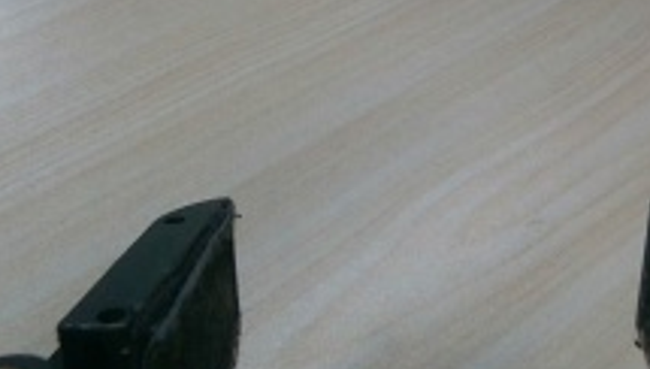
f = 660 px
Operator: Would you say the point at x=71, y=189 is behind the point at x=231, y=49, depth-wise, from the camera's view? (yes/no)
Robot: No
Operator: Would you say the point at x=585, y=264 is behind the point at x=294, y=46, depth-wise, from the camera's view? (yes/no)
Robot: No
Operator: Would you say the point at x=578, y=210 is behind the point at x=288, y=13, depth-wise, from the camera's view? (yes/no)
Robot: No
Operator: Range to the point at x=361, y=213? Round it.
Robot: About 16 centimetres
